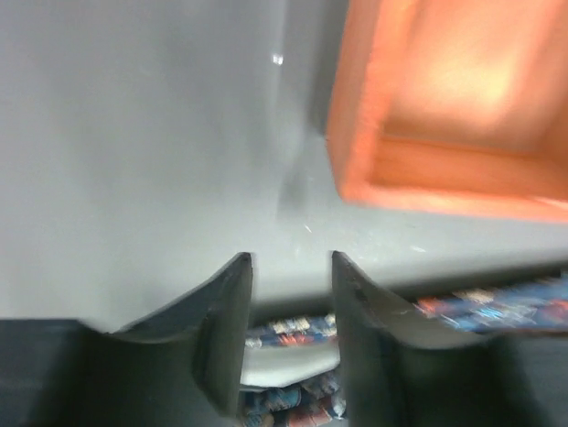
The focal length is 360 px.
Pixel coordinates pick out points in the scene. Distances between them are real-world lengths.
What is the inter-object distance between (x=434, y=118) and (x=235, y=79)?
0.081m

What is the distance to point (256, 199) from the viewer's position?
171mm

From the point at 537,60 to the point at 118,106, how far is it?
0.163 meters

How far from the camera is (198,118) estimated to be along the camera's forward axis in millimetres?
148

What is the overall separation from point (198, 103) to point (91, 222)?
3.37 inches

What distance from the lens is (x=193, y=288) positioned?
20.5cm

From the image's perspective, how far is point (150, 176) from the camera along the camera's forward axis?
16.3cm

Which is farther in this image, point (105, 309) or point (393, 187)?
point (105, 309)

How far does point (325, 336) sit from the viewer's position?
0.734 ft

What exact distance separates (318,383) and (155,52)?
0.676ft

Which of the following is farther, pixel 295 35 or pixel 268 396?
pixel 268 396

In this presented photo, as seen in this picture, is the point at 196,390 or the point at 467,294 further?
the point at 467,294

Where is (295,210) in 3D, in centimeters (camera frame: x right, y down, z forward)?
(0.6, -0.2, 17.4)

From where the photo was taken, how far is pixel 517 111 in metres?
0.142

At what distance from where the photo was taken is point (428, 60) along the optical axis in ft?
0.431

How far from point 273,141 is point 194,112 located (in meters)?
0.035

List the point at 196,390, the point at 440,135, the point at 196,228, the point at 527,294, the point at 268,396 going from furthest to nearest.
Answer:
the point at 268,396 > the point at 527,294 > the point at 196,228 > the point at 440,135 > the point at 196,390

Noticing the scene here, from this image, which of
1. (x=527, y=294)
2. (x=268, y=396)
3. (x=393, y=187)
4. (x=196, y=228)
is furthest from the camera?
(x=268, y=396)

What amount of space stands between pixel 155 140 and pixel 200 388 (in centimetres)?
11.4

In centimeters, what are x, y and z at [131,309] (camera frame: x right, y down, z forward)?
(-9.2, 5.8, 21.5)

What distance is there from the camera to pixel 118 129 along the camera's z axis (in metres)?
0.151

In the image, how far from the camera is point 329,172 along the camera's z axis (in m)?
0.162

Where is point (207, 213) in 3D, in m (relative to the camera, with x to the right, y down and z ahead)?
(-0.038, 0.000, 0.175)
